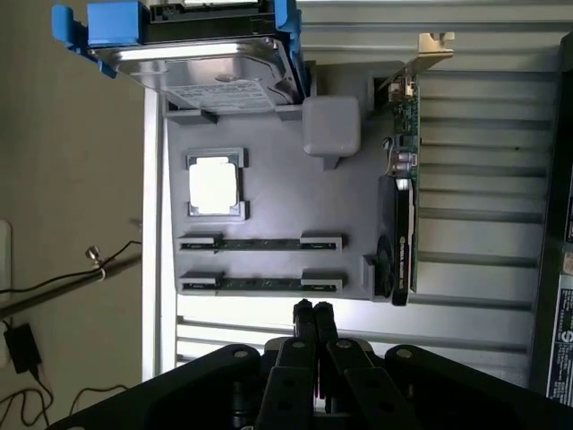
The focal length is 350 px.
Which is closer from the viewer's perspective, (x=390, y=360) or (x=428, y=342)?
(x=390, y=360)

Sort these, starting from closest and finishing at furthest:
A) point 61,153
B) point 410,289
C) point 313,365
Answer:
point 313,365, point 410,289, point 61,153

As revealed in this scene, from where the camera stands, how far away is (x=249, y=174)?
31.8 centimetres

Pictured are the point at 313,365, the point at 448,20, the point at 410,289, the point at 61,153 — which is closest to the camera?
the point at 313,365

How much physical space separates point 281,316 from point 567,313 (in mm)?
242

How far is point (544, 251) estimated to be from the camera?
288mm

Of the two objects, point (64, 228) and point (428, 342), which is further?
point (64, 228)

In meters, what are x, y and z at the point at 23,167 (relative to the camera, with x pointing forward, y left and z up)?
(1.321, 0.994, 0.194)

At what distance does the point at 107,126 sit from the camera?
1.256m

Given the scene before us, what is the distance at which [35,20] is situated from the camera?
127.5 centimetres

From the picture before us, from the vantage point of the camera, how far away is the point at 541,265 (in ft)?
0.950

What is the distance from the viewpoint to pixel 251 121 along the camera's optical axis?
1.031 feet

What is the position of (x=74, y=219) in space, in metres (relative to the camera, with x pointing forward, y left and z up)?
(1.300, 0.785, 0.000)

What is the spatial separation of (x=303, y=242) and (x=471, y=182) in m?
0.157

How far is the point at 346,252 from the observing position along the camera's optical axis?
12.27 inches

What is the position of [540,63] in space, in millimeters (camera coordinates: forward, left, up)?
(290, -212, 130)

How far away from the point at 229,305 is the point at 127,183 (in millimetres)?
1073

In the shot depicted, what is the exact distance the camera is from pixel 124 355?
128.8 cm

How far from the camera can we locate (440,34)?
181 millimetres

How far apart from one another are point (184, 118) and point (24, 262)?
142.7 cm

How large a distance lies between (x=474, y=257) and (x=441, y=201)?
0.058 meters

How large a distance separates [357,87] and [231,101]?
0.366 ft

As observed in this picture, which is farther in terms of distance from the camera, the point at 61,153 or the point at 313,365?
the point at 61,153
